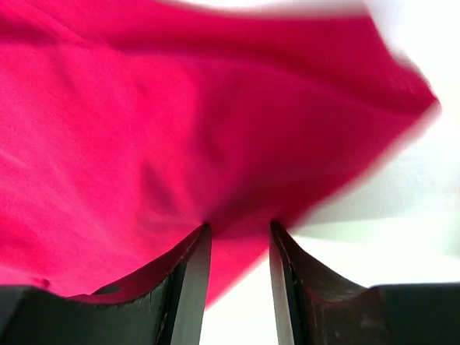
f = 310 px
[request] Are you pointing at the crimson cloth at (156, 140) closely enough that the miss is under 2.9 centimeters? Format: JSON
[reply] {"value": false}
